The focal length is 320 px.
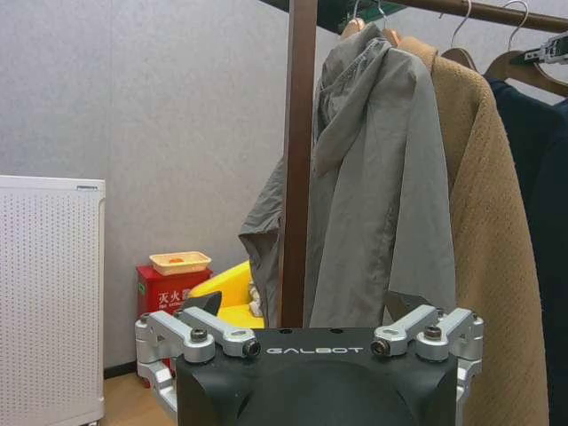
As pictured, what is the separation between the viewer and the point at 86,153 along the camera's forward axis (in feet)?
4.834

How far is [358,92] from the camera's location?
50.2 centimetres

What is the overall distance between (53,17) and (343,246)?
1.594 metres

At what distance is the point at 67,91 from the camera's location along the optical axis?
1403mm

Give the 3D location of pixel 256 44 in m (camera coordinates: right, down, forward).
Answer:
(-0.130, -0.967, 1.877)

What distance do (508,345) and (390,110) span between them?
32.9 cm

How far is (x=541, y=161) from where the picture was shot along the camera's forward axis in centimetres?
45.9

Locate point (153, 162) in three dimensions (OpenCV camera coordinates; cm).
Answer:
(-63.7, -24.0, 164.5)

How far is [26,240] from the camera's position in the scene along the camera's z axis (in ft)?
3.544

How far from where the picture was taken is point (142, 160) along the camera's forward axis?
1614mm

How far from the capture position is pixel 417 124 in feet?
1.358

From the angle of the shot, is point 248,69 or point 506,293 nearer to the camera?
point 506,293

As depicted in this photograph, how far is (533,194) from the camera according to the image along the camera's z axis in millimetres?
461

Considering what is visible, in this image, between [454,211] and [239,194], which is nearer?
[454,211]

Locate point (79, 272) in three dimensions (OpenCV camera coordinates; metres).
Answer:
(-0.737, 0.231, 1.182)

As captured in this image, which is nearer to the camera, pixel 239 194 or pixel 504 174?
pixel 504 174

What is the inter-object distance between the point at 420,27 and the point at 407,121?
1.681 m

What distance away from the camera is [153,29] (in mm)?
1558

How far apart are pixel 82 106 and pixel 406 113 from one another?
1.499 m

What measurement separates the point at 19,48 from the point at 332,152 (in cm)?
148.7

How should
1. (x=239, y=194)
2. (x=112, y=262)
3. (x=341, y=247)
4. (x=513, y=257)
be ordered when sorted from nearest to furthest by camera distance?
1. (x=513, y=257)
2. (x=341, y=247)
3. (x=112, y=262)
4. (x=239, y=194)

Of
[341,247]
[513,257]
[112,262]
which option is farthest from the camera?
[112,262]

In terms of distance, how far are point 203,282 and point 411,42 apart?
1430mm
